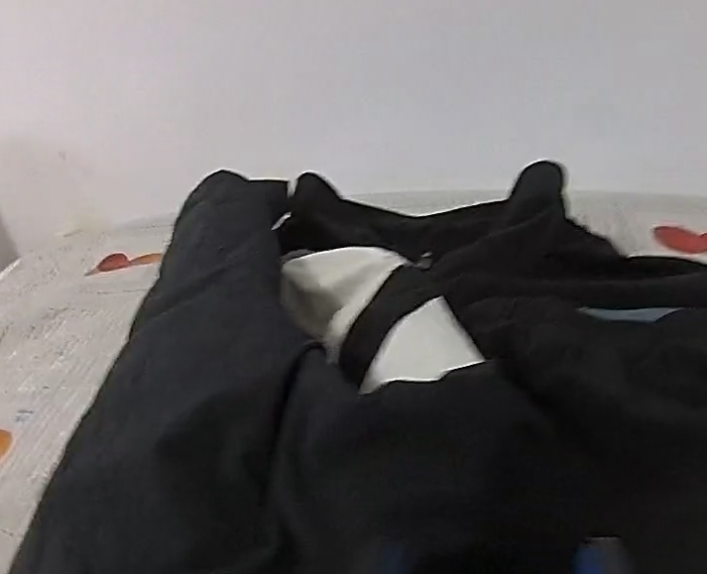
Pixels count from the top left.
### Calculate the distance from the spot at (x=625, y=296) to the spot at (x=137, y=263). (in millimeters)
417 mm

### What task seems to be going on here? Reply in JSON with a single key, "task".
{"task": "handling or folding laundry"}

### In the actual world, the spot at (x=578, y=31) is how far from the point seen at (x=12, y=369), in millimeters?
520 mm

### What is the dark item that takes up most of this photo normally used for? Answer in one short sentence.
It looks like clothing, which is normally worn on the body.

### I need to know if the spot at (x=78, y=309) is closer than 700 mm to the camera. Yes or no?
Yes

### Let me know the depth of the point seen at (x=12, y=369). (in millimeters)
418 mm

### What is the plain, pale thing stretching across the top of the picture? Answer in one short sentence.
It is a plain whitish wall.

